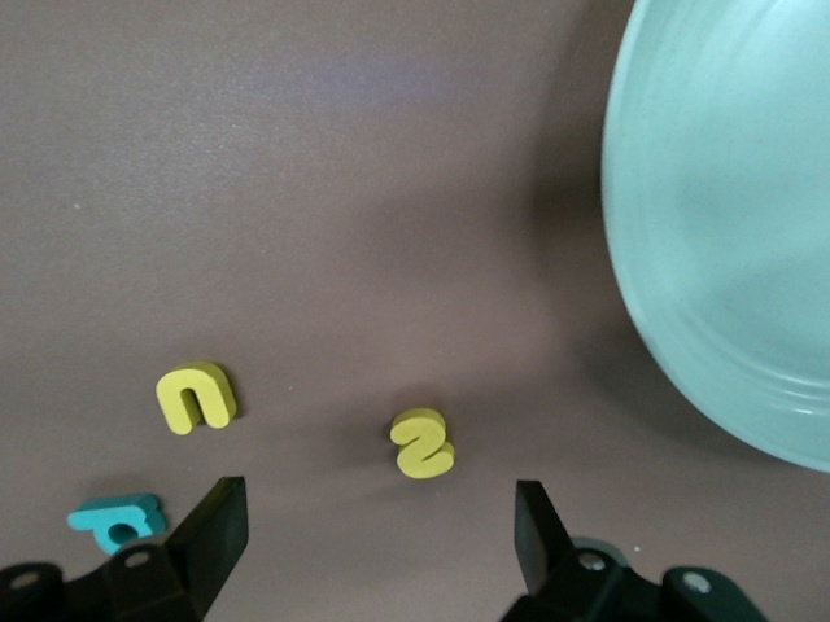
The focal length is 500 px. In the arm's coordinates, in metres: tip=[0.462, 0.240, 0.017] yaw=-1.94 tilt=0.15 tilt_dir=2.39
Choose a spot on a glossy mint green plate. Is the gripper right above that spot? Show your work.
Glossy mint green plate: at (716, 149)
Going straight down, the gripper lands at: (392, 456)
Gap right in the image ≈ 0.100 m
Gap up in the image ≈ 0.108 m
Image right, in the arm's axes = (cos(yaw), sin(yaw)) = (cos(-1.94), sin(-1.94)) = (-0.361, -0.933)
Image up, in the arm's axes = (-sin(yaw), cos(yaw)) = (0.933, -0.361)
Move = gap right × image right + gap up × image up = 0.100 × (-0.361, -0.933) + 0.108 × (0.933, -0.361) = (0.065, -0.132) m
Target = tip + move = (0.462, 0.240) + (0.065, -0.132) = (0.527, 0.108) m
Length of the move = √(0.065² + (-0.132)²) = 0.147 m
Lined up (within 0.02 m)? 0.147 ≥ 0.02, so no
